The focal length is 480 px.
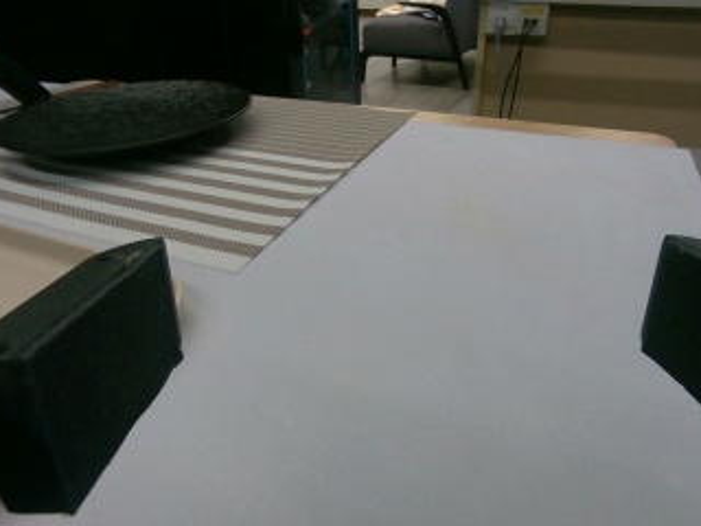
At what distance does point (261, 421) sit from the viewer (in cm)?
17.1

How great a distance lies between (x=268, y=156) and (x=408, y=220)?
0.15m

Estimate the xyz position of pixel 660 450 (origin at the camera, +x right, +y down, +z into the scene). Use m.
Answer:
(0.100, 0.061, 0.148)

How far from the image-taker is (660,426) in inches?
6.11

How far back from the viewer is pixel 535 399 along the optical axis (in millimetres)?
169

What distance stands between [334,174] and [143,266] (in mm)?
274

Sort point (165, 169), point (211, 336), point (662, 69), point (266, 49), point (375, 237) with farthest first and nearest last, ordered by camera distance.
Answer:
point (266, 49)
point (662, 69)
point (165, 169)
point (375, 237)
point (211, 336)

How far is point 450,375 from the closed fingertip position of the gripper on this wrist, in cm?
8.3

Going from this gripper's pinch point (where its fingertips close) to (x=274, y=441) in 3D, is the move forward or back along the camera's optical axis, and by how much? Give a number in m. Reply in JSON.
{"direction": "forward", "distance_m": 0.052}

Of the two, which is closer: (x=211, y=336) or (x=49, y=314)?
(x=49, y=314)

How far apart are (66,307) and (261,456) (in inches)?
4.37

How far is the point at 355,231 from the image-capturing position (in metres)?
0.28

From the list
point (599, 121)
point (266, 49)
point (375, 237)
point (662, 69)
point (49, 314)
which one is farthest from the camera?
point (266, 49)

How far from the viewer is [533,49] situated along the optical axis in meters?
1.35

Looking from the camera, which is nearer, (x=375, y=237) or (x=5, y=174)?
(x=375, y=237)

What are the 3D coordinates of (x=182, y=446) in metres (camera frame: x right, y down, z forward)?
(-0.057, 0.062, 0.165)

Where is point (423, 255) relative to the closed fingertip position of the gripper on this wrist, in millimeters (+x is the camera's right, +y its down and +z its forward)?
(25, -11, 142)

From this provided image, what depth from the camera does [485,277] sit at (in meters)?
0.23

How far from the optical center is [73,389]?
0.06 m

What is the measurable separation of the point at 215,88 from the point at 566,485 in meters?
0.46

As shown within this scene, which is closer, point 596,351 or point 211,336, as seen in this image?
point 596,351

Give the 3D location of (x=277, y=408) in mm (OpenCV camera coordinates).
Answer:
(-26, 53, 175)

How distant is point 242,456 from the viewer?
0.16 m

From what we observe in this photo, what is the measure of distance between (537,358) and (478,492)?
6.5 centimetres

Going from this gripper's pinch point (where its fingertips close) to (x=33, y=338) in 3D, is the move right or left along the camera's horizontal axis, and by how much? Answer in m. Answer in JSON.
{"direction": "left", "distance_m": 0.052}

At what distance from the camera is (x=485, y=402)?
0.17 metres

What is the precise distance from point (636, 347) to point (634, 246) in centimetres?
8.3
